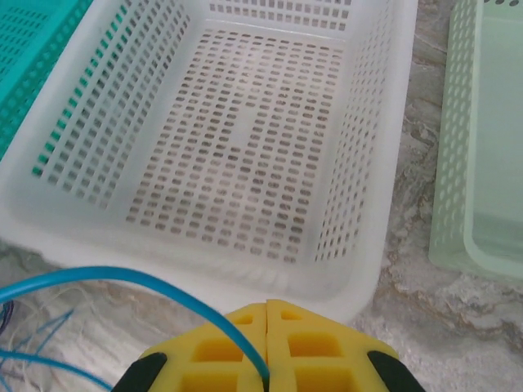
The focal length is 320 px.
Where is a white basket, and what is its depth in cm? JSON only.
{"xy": [204, 144], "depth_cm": 33.4}
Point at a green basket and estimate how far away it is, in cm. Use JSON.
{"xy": [478, 26], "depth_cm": 27.4}
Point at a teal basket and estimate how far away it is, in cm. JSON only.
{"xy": [26, 51], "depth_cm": 25.7}
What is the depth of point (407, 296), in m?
0.278
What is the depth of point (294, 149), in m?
0.325
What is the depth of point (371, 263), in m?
0.186
